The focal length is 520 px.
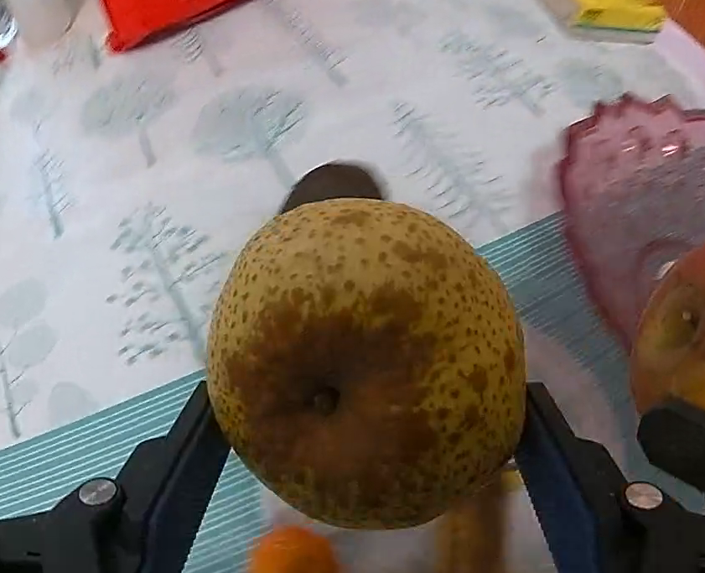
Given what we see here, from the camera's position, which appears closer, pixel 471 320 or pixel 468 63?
pixel 471 320

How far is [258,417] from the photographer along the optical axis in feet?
0.332

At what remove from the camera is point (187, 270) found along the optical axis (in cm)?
31.4

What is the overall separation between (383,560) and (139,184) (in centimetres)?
29.2

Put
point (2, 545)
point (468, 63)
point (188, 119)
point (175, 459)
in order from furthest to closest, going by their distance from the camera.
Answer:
point (468, 63) → point (188, 119) → point (175, 459) → point (2, 545)

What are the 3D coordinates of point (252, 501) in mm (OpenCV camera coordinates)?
(-52, 113, 251)

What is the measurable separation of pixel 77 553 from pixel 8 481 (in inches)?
9.75

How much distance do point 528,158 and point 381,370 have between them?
13.50 inches

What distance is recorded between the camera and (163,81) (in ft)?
1.313

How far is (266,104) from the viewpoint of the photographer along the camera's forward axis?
392mm

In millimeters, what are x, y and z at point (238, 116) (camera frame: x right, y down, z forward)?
(-90, -133, 383)

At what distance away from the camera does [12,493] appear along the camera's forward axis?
234 mm

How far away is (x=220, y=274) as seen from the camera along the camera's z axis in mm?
315

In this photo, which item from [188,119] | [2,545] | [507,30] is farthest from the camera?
[507,30]

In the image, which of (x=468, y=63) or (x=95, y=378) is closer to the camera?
(x=95, y=378)

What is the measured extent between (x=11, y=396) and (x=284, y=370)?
0.261 m

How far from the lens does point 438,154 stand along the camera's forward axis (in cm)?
37.8

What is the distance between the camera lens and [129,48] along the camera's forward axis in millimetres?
424

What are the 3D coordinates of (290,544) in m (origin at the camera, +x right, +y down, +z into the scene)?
(-0.028, 0.117, 0.213)

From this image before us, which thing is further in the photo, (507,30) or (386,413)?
(507,30)

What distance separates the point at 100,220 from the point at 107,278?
0.164 feet

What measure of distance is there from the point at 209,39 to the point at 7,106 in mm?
205

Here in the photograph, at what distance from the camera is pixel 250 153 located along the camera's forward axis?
36.5 cm
